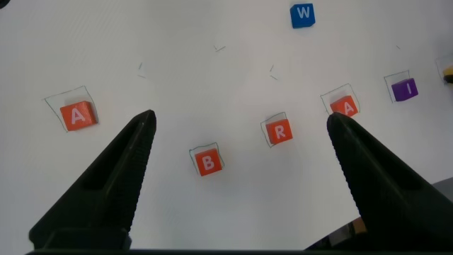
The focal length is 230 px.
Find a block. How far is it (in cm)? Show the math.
Pixel: (79, 117)
Edges: (74, 103), (82, 128)
Span in the image = √((82 − 74)² + (128 − 103)²) = 26 px
Real span ≈ 3.0 cm
Depth = focal length × real span ÷ span in the image = 230 × 3.0 ÷ 26 = 26.5 cm
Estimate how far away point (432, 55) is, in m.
0.394
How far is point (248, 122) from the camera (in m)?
0.330
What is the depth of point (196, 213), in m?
0.315
